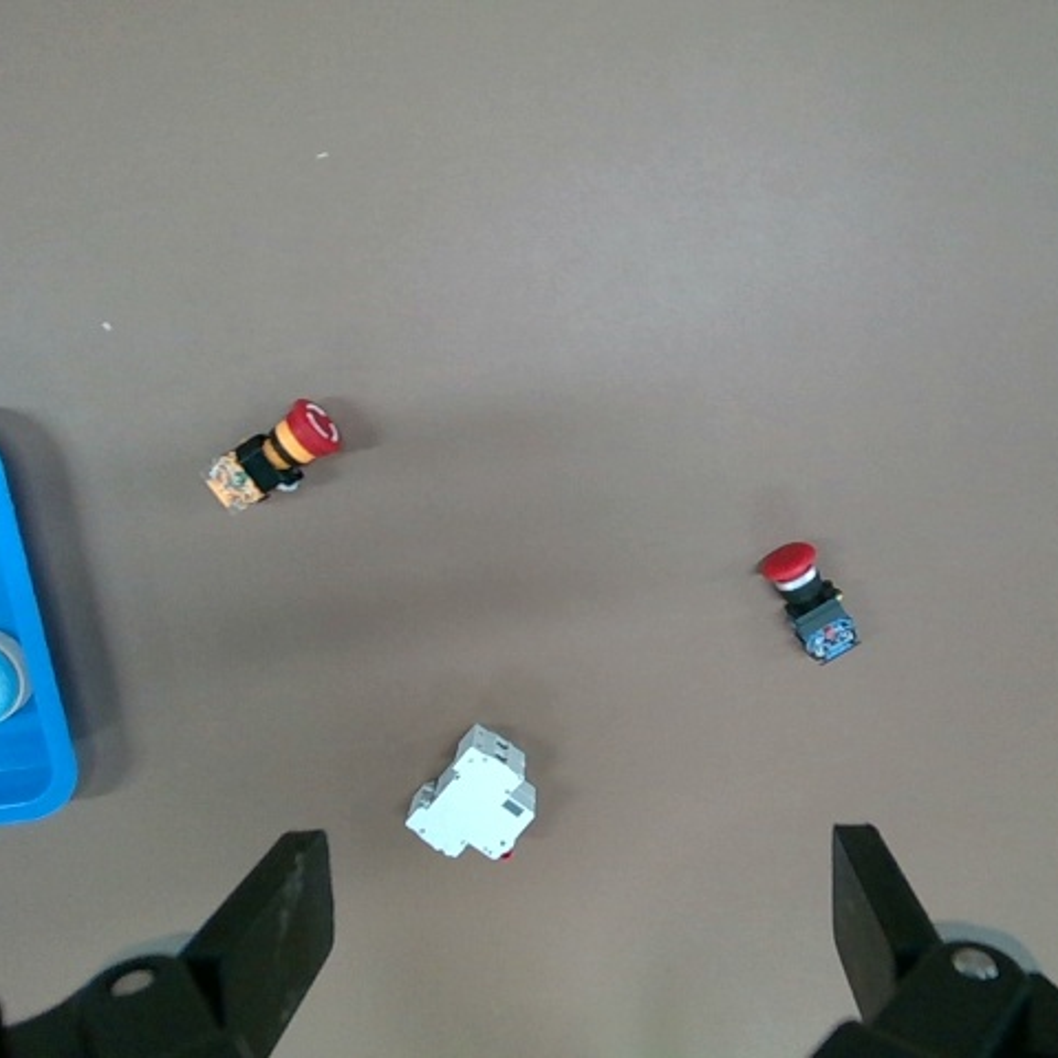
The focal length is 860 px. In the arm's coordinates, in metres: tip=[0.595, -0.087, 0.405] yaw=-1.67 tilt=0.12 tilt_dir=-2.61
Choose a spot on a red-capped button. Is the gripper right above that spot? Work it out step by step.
Red-capped button: at (787, 563)
Spot straight below the gripper: (570, 493)
Offset right in the picture ≈ 0.141 m
Offset up in the picture ≈ -0.046 m
Picture right, in the arm's axes = (cos(yaw), sin(yaw)) = (cos(-1.67), sin(-1.67)) = (-0.099, -0.995)
Picture up, in the arm's axes = (-sin(yaw), cos(yaw)) = (0.995, -0.099)
Move = offset right × picture right + offset up × picture up = 0.141 × (-0.099, -0.995) + (-0.046) × (0.995, -0.099) = (-0.060, -0.136) m
Goal = tip + move = (0.595, -0.087) + (-0.060, -0.136) = (0.535, -0.223) m
Length of the move = √((-0.060)² + (-0.136)²) = 0.149 m
Lined up (within 0.02 m)? 0.149 ≥ 0.02, so no
